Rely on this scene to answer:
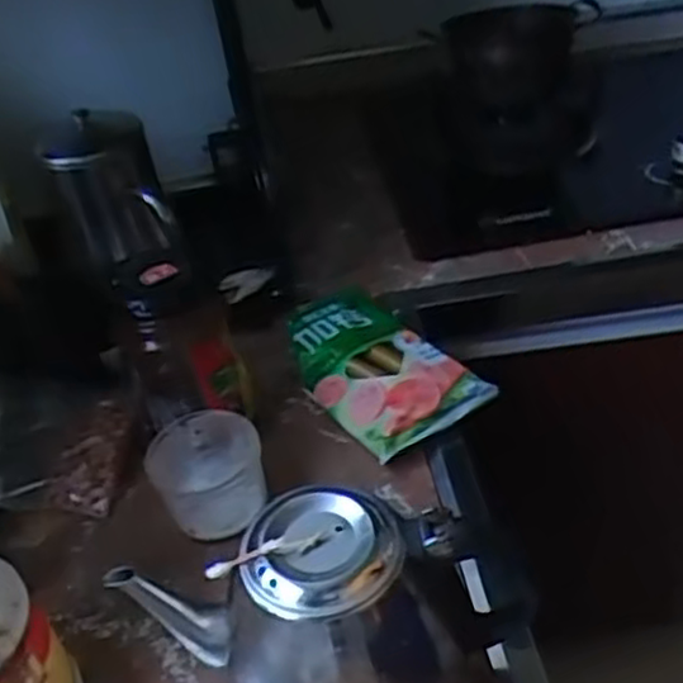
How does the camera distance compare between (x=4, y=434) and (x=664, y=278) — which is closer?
(x=4, y=434)

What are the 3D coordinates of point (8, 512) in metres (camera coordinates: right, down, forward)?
(-0.250, 0.129, 0.648)

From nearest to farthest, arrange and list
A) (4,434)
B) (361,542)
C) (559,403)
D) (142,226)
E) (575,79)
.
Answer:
(361,542) → (4,434) → (142,226) → (559,403) → (575,79)

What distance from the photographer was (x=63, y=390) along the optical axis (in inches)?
27.97

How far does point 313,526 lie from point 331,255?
483 millimetres

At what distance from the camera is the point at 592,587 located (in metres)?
1.06

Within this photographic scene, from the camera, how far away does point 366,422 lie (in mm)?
667

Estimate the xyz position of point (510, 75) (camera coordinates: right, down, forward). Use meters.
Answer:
(0.192, -0.303, 0.975)

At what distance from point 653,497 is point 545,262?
35.7 cm

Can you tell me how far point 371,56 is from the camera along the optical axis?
1147mm

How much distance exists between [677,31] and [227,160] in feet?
2.07

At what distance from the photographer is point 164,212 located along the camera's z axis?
744mm

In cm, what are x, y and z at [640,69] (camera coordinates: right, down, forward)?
(38.1, -34.7, 108.3)

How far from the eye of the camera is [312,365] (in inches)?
28.34

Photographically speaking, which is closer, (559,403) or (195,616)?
(195,616)

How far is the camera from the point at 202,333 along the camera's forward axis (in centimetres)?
62.1

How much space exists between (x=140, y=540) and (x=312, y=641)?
23.9 cm

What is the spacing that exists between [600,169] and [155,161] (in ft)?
1.80

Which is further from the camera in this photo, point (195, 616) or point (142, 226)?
point (142, 226)

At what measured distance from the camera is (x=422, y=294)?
2.718 ft

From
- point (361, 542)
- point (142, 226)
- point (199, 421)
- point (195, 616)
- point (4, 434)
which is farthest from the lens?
point (142, 226)

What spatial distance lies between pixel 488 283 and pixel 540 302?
0.196 ft

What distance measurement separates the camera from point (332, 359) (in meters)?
0.71
